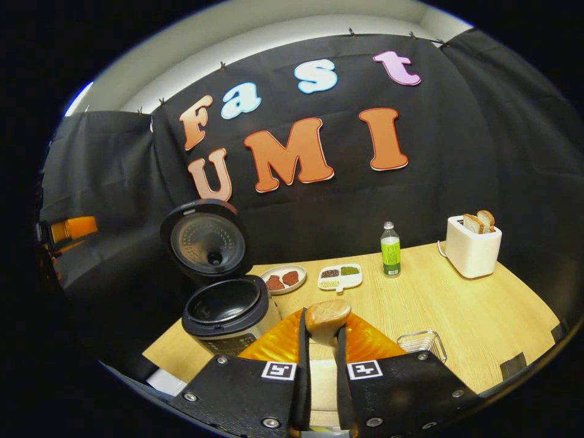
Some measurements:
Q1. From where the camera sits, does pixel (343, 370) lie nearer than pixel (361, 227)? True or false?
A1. True.

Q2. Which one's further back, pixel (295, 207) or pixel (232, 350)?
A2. pixel (295, 207)

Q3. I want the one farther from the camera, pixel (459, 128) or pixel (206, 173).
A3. pixel (206, 173)

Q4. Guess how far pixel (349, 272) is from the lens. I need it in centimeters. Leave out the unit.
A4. 65.6

